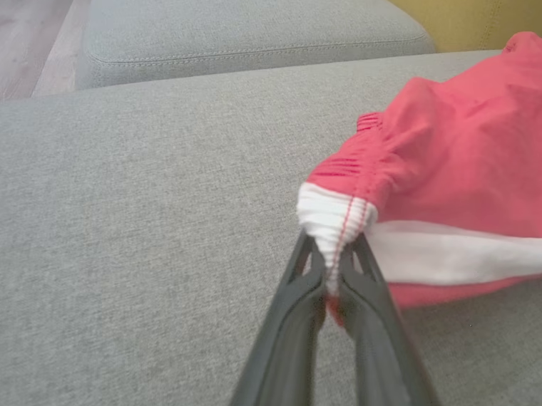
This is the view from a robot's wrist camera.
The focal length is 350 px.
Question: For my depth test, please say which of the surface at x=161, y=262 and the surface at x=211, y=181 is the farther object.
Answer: the surface at x=211, y=181

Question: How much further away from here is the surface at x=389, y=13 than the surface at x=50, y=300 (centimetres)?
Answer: about 41.3cm

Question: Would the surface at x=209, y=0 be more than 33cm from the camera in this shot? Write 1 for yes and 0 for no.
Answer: 1

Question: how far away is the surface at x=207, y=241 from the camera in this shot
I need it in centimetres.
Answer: about 17.6cm

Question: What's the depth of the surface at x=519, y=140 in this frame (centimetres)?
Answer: about 16.6cm

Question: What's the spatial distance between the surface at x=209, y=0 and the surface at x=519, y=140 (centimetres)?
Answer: about 52.1cm

